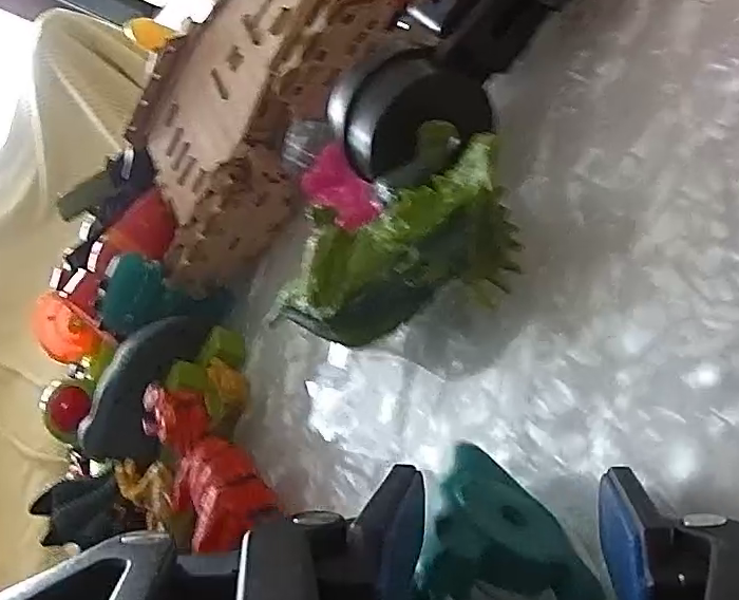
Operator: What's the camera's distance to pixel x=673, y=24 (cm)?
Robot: Approximately 19 centimetres
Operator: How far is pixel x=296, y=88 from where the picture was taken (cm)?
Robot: Approximately 30 centimetres
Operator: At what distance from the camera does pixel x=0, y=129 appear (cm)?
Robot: Approximately 122 centimetres
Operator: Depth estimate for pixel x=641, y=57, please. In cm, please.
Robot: Approximately 20 centimetres
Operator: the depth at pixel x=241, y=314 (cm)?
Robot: Approximately 39 centimetres
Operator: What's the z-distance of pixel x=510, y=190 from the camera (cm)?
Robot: Approximately 23 centimetres
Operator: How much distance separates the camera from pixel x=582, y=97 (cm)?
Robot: Approximately 22 centimetres
